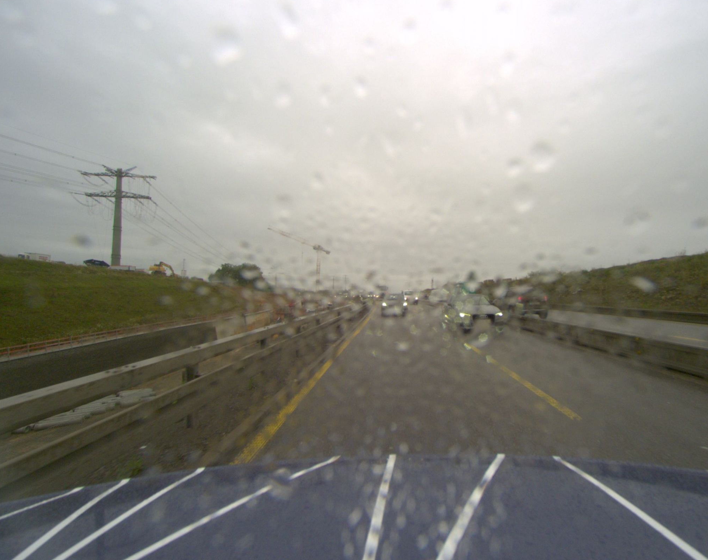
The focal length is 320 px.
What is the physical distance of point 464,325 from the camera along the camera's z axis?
11.5 meters

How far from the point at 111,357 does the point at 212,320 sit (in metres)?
26.8

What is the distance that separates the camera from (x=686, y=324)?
11.8m

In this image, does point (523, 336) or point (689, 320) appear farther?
point (689, 320)

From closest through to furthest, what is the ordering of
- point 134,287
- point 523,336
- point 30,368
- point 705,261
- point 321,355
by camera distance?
1. point 321,355
2. point 523,336
3. point 705,261
4. point 30,368
5. point 134,287

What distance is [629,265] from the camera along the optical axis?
30.2 m

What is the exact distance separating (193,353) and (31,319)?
944 inches

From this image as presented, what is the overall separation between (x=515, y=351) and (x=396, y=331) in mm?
5671

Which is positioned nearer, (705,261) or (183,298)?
(705,261)

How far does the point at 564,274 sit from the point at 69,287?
75.7 metres

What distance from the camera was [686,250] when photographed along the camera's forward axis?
2400 cm

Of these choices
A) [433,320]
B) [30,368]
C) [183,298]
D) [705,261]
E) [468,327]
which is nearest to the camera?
[468,327]

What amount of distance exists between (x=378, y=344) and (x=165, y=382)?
23.7ft

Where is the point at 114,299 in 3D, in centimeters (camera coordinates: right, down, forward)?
(-4136, 362, 6268)

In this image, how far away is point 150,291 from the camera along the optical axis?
7422cm

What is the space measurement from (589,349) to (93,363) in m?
56.5

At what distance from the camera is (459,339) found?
10.4 meters

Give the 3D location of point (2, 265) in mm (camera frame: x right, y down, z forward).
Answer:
(-53469, -2036, 57594)

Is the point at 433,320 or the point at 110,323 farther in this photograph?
the point at 110,323

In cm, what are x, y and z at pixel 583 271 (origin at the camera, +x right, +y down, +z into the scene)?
(2935, -119, 3714)

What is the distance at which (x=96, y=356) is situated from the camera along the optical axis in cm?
4731

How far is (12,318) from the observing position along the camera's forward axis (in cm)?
4514

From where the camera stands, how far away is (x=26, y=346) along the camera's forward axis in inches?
1660
